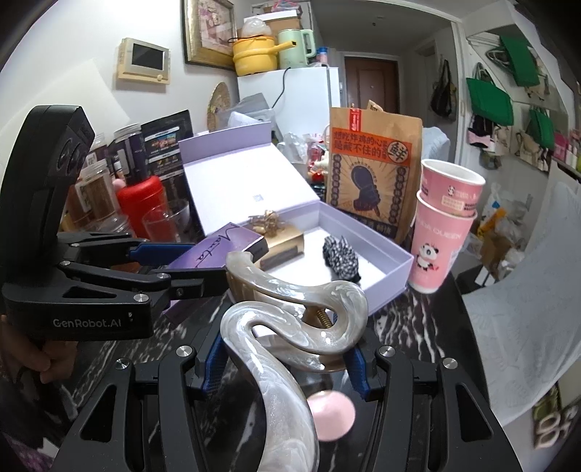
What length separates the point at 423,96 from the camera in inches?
76.81

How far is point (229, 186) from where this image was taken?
411 millimetres

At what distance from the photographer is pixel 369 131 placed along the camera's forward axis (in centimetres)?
29.4

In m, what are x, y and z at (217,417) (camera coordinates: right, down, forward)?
(-0.069, 0.171, 0.171)

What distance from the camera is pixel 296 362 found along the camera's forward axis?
10.3 centimetres

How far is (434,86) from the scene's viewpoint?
1.474 meters

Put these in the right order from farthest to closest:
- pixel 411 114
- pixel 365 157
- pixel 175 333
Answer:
1. pixel 411 114
2. pixel 365 157
3. pixel 175 333

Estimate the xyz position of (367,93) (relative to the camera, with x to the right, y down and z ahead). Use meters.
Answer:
(1.360, -2.576, 2.902)

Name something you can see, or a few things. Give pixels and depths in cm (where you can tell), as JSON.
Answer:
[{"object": "lilac box", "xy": [392, 269]}, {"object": "black marble table", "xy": [421, 327], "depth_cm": 23.5}]

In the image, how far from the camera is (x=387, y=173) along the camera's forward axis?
1.020 feet

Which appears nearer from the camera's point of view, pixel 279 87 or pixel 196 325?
pixel 196 325

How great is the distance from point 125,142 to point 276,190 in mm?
315

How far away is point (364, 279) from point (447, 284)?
14.4 centimetres

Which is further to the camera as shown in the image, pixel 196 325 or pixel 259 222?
pixel 259 222

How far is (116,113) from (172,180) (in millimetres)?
265

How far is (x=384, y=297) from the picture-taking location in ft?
0.859

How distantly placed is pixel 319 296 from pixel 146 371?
0.265 feet

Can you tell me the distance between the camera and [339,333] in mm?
81
